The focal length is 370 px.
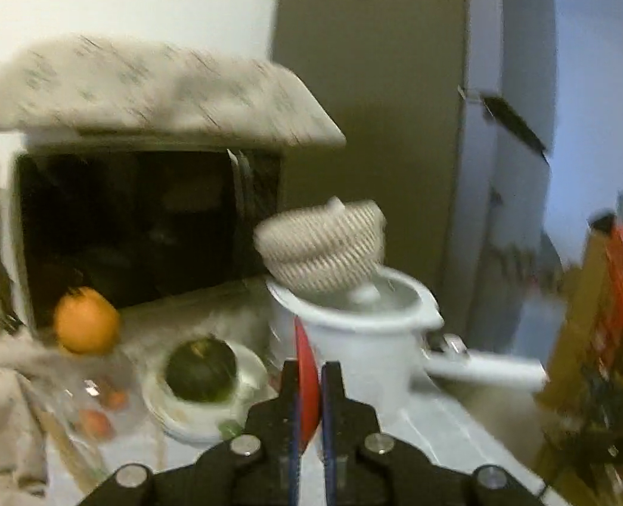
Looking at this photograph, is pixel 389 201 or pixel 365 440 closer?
pixel 365 440

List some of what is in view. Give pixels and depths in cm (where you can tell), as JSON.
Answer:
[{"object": "red spoon", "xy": [306, 384]}, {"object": "plate", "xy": [182, 420], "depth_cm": 38.4}, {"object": "cloth-covered microwave", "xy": [136, 229], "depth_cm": 46.7}]

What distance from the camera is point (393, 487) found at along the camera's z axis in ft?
0.20

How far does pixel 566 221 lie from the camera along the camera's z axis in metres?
2.10

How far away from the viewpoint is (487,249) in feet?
2.04

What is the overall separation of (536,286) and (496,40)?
233.9 centimetres

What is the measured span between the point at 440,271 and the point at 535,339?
1.23 m

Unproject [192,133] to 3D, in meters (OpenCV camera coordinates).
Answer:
(-0.168, -0.173, 0.486)

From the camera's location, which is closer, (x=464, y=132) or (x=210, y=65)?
(x=210, y=65)

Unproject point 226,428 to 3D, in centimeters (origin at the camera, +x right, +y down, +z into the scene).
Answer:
(-9.4, 19.1, 36.1)

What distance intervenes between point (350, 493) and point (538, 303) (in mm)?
2422

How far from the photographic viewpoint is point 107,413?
1.344 ft

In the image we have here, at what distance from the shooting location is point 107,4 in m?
0.56

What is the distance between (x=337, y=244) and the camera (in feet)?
1.40

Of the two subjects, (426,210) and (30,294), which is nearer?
(30,294)

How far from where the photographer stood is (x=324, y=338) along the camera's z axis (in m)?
0.41

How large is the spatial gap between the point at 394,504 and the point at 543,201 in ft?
4.34

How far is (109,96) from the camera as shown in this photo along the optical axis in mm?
372
